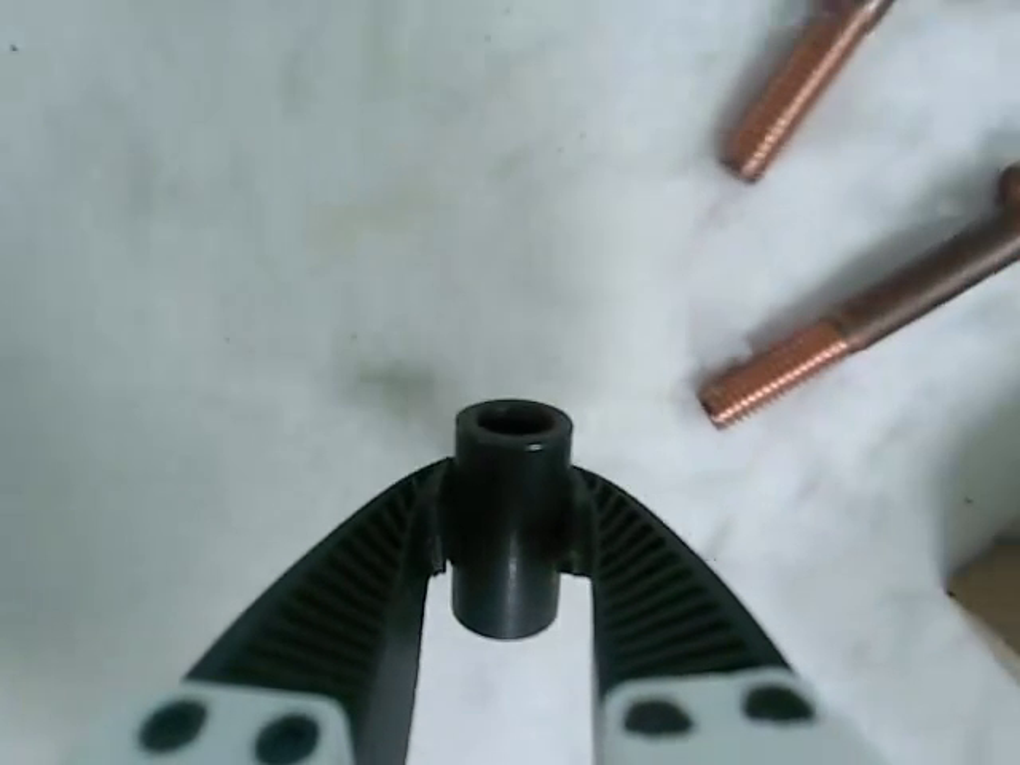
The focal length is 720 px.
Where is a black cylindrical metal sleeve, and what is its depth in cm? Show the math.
Pixel: (507, 493)
Edge pixels: (504, 638), (509, 401)
Apparent size = sqrt((509 - 504)^2 + (638 - 401)^2) = 237 px
Physical size ≈ 4.1 cm
Depth = focal length * physical size / apparent size = 720 * 4.1 / 237 = 12.5 cm
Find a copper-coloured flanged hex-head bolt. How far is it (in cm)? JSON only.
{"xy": [745, 144], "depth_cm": 13.0}
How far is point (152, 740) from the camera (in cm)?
7.2
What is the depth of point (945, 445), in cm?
15.1
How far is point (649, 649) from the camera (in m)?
0.087
